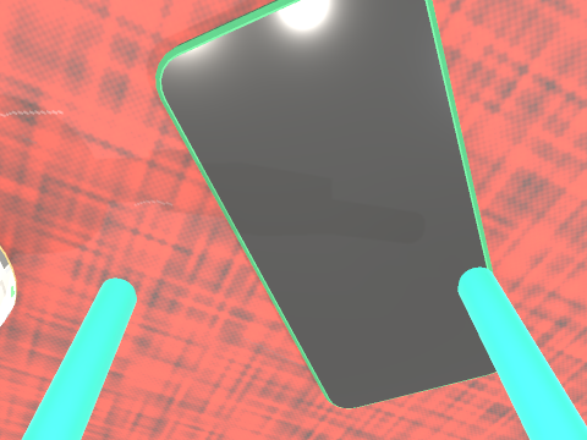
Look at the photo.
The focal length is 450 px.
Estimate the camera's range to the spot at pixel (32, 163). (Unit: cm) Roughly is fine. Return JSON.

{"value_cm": 14}

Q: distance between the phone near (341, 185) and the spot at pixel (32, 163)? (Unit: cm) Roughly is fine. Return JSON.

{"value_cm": 10}

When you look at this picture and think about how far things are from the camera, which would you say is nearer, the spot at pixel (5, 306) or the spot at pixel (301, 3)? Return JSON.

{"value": "spot at pixel (301, 3)"}

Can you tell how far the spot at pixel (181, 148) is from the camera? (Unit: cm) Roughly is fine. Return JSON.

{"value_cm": 14}

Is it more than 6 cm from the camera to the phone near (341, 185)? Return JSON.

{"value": true}

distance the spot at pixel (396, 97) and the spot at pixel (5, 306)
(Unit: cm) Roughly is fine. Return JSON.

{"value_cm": 15}

